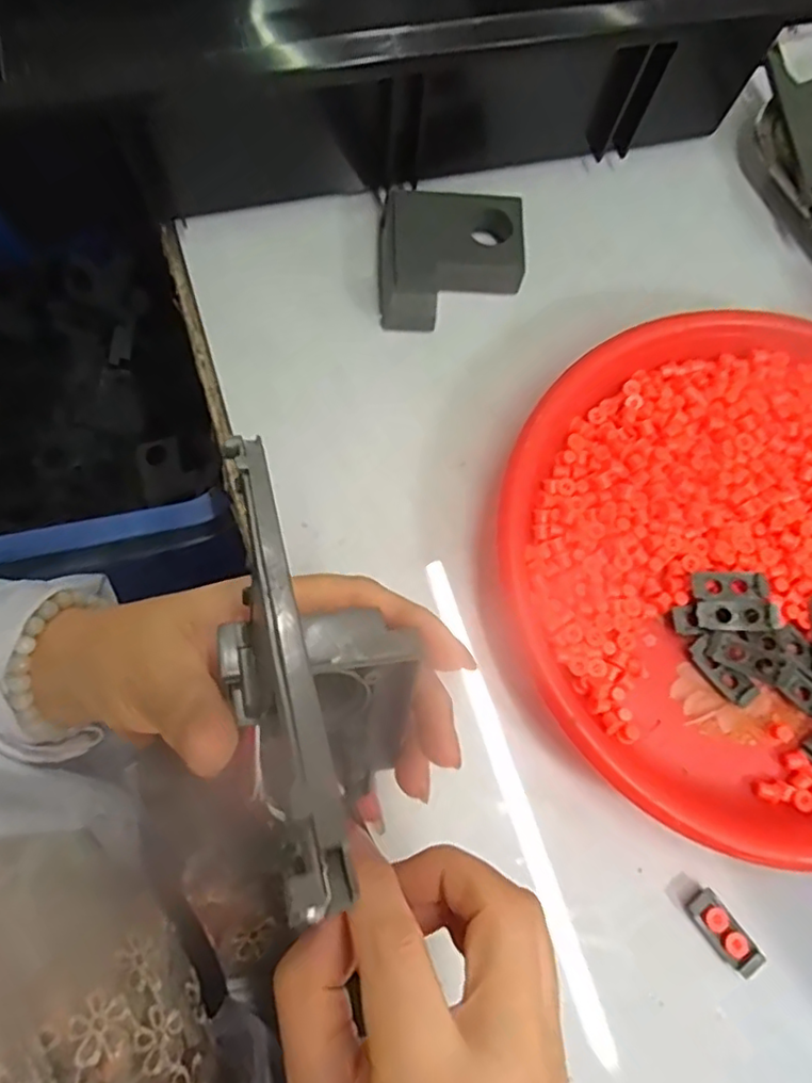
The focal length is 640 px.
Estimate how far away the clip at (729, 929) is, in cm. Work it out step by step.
Endpoints: (692, 894), (756, 972)
Real size ≈ 4.3 cm
Size in the image = √((756 - 692)² + (972 - 894)²) = 101 px
Depth = focal length · real size / size in the image = 640 · 4.3 / 101 = 27.2 cm
